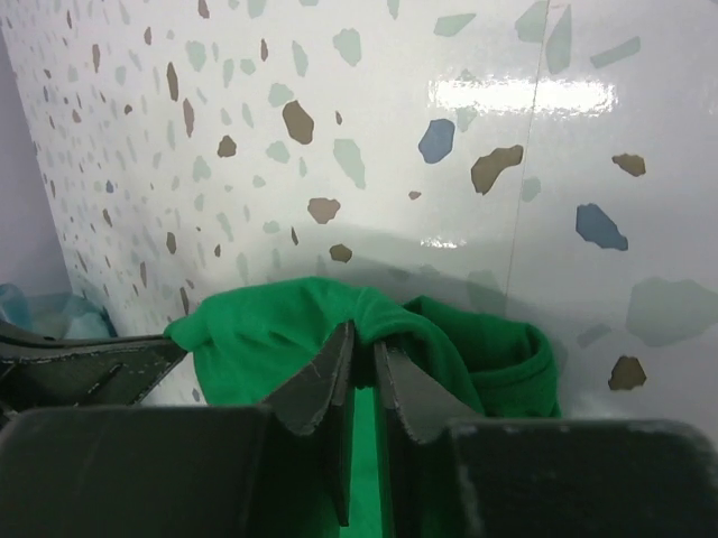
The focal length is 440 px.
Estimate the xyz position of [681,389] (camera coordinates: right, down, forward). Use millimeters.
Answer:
(83, 30, 116)

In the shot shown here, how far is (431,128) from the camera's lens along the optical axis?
0.144 meters

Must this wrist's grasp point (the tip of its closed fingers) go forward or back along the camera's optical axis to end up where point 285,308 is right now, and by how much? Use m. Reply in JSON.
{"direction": "forward", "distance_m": 0.031}

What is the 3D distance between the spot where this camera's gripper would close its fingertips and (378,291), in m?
0.015

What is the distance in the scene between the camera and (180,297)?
0.331 m

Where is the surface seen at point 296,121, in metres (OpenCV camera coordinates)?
(-0.030, -0.066, 0.187)

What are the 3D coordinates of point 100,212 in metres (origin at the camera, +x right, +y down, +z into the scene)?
(-0.248, -0.059, 0.405)

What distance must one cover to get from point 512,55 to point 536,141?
0.024 m

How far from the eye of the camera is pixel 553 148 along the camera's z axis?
0.120 meters

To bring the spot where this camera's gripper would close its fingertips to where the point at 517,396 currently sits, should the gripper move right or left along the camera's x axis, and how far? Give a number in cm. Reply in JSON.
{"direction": "right", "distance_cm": 4.7}

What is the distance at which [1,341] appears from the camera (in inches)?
9.78

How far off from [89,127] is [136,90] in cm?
11.3

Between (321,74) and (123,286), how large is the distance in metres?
0.339

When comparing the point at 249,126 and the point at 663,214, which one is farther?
the point at 249,126

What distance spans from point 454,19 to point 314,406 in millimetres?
116

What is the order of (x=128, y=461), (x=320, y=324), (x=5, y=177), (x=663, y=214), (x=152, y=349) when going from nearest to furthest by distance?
(x=128, y=461) → (x=663, y=214) → (x=320, y=324) → (x=152, y=349) → (x=5, y=177)

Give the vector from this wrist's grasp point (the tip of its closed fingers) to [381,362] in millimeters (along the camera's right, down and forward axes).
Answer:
(5, 3, -42)

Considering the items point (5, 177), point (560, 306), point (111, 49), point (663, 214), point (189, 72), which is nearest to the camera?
point (663, 214)

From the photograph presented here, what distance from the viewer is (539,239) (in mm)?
130

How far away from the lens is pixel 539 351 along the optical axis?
0.435 ft

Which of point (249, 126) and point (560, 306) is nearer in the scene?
point (560, 306)

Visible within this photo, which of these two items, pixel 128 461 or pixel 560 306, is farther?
pixel 560 306

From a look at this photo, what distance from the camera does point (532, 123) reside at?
0.400 feet

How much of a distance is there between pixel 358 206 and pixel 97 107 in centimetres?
28.0

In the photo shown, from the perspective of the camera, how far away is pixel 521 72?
12.0cm

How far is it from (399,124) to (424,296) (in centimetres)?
6.1

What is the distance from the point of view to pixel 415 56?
0.459ft
